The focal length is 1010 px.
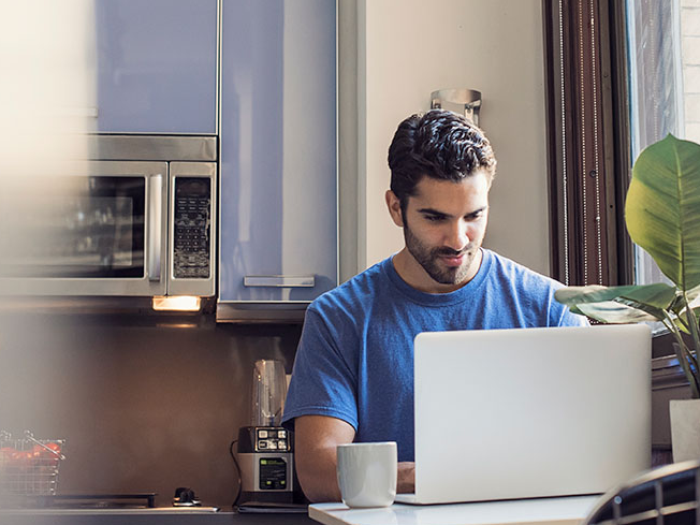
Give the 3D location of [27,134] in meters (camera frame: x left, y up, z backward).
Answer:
(0.38, 0.15, -1.21)

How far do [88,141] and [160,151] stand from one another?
0.19 m

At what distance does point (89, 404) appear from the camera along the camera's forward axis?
286 centimetres

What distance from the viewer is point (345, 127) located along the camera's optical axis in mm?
2834

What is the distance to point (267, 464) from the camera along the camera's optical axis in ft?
7.95

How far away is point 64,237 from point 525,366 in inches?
66.0

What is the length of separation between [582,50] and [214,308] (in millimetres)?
1207

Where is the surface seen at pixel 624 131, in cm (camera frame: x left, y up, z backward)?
(-61, 29, -226)

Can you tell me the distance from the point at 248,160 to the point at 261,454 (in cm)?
79

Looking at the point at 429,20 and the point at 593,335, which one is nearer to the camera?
the point at 593,335

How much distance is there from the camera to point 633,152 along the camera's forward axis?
2210 millimetres

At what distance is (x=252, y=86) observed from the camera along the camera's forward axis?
2.74m

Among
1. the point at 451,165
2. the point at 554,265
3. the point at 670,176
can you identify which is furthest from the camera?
the point at 554,265

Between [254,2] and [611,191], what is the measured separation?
3.71ft

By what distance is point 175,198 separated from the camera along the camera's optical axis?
2.65m

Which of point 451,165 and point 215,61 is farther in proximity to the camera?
point 215,61

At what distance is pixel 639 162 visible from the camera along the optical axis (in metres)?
1.23

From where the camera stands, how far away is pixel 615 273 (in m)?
2.24

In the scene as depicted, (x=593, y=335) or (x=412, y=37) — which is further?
(x=412, y=37)

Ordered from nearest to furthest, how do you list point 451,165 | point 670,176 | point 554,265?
point 670,176
point 451,165
point 554,265

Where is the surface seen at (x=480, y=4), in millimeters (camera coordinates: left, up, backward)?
(-345, 681, -2670)

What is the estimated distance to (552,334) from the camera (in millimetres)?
1233

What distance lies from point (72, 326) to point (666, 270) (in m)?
2.05
